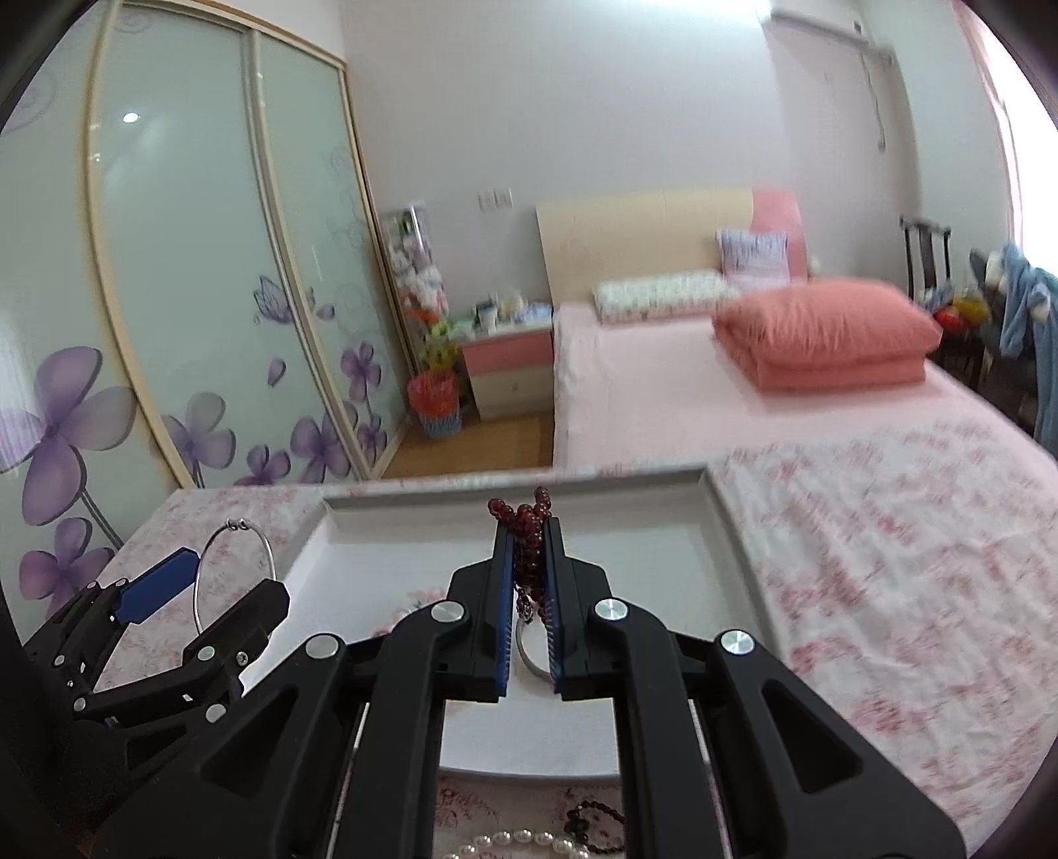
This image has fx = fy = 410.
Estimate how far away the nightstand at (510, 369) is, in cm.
210.1
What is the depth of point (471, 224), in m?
1.993
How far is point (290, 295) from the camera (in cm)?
132.8
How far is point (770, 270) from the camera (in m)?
1.728
